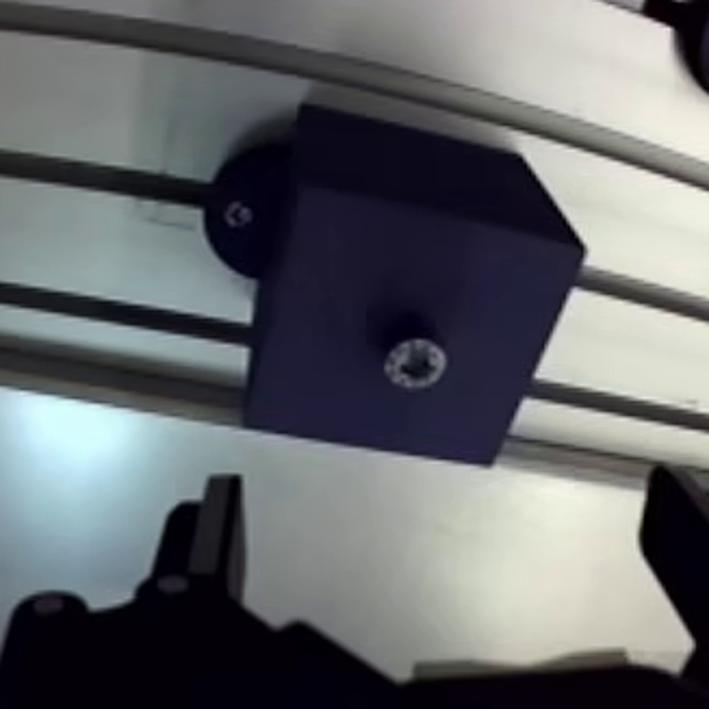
Input: Let me know whether the dark blue block exceeds 60 millimeters in width.
a. No
b. Yes
Output: b
Input: Which is nearer to the camera, would you say: the slotted table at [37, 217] or the dark blue block?
a. the dark blue block
b. the slotted table
Output: a
